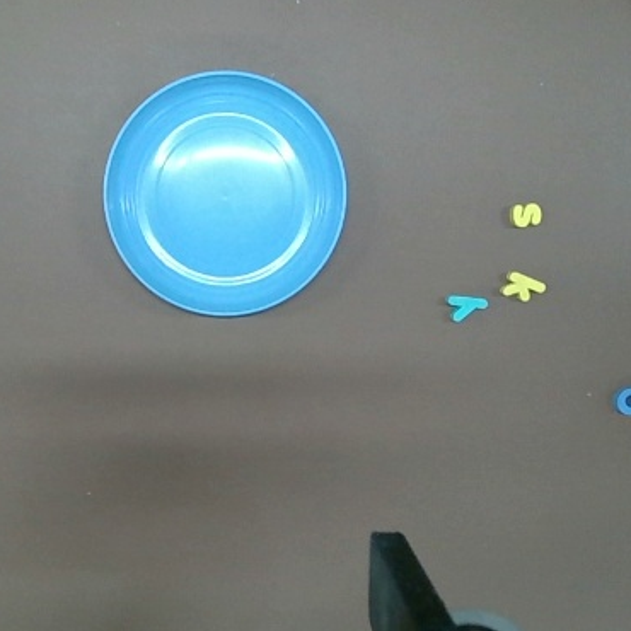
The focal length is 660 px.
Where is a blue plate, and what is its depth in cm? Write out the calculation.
Position in the image: (225, 174)
Edges: (225, 72), (225, 314)
Size in pixels = 314 - 72 = 242 px
Physical size ≈ 19.6 cm
Depth = focal length × physical size / size in pixels = 660 × 19.6 / 242 = 53.5 cm
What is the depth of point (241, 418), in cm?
58.4
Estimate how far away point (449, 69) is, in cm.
55.4
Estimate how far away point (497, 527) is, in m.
0.599
